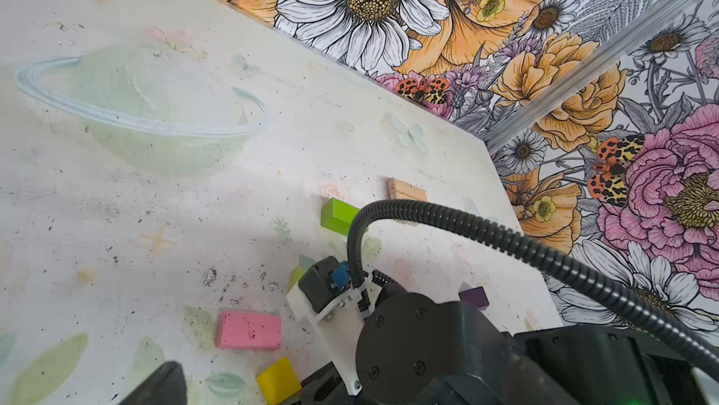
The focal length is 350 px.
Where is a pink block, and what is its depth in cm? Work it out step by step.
Pixel: (251, 331)
Edges: (218, 329), (281, 330)
Span in pixels = sqrt((281 - 218)^2 + (330 - 329)^2) = 63 px
Actual span ≈ 6.1 cm
Depth = focal length * actual span / span in pixels = 350 * 6.1 / 63 = 33.9 cm
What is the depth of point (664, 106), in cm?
74.4
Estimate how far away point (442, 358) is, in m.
0.165
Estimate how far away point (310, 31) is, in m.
0.715
